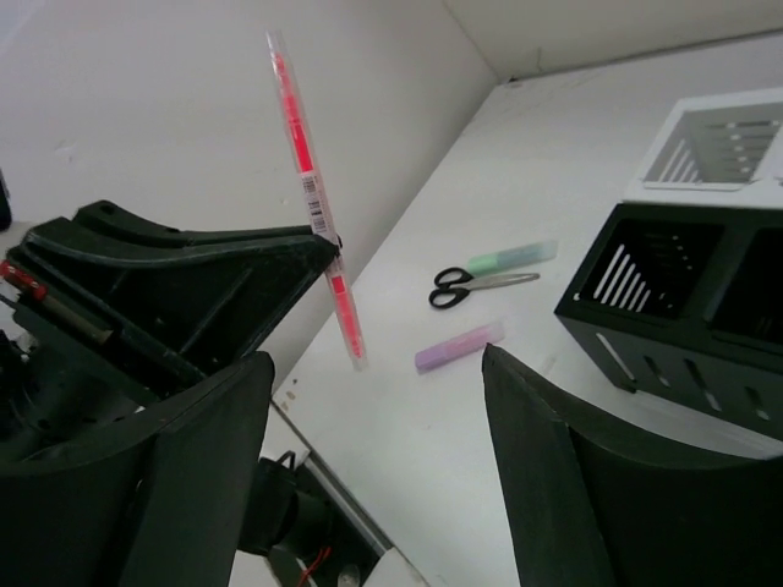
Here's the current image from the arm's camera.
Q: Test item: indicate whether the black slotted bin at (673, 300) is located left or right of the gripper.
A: right
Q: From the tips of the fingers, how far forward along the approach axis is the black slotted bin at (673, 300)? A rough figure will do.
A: 0.19 metres
